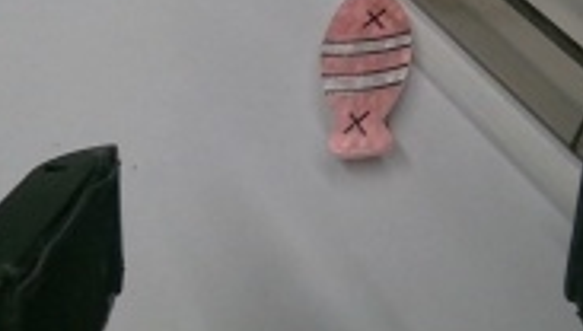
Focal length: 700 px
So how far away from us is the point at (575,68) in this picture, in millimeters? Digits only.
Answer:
145
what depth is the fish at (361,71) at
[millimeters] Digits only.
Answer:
174
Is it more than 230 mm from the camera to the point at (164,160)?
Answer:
No
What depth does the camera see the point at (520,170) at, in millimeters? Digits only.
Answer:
162
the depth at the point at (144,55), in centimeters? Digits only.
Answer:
18.9
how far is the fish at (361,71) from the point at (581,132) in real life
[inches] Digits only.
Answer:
2.1
